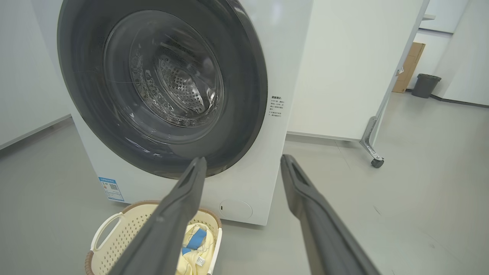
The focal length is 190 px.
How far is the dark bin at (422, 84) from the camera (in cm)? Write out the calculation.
True size ~ 24.0 cm
Edge pixels: (416, 82), (433, 89)
Size in the image = sqrt((433 - 416)**2 + (89 - 82)**2) = 18 px
Depth = focal length * true size / size in the image = 190 * 24.0 / 18 = 253.3 cm
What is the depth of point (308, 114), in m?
1.114
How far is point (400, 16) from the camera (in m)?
0.842
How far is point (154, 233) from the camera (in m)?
0.067
